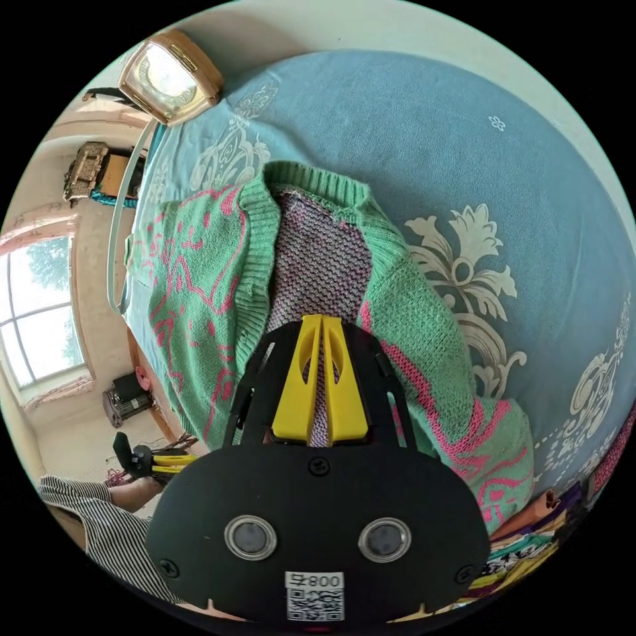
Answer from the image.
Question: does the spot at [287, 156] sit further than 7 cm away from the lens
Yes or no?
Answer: Yes.

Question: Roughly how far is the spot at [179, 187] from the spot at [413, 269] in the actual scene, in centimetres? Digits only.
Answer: 51.0

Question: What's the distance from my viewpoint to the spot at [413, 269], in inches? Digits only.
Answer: 5.0

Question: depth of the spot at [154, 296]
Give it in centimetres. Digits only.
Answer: 30.5

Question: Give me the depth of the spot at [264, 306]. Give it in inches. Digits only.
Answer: 8.7

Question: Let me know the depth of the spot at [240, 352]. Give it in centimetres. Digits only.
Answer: 25.8

